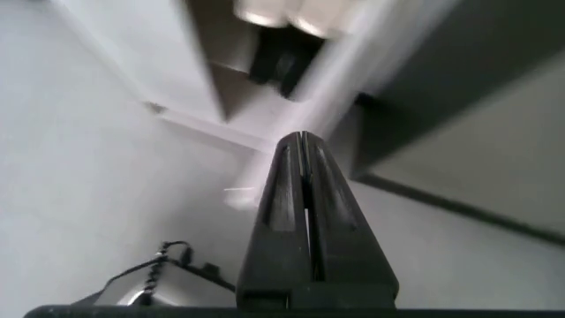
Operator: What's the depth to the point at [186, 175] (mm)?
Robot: 965
